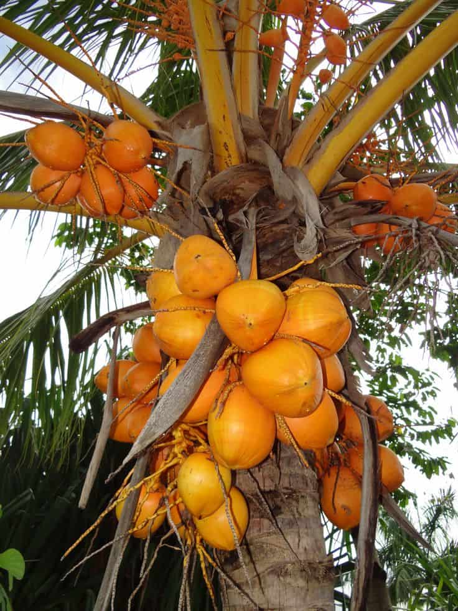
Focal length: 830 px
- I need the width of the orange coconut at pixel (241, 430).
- ~0.17 metres
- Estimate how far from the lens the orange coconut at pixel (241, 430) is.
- ~2.04 metres
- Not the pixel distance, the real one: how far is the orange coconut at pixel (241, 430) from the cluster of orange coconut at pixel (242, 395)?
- ~0.10 metres
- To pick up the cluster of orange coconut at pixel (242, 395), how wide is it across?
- ~0.61 metres
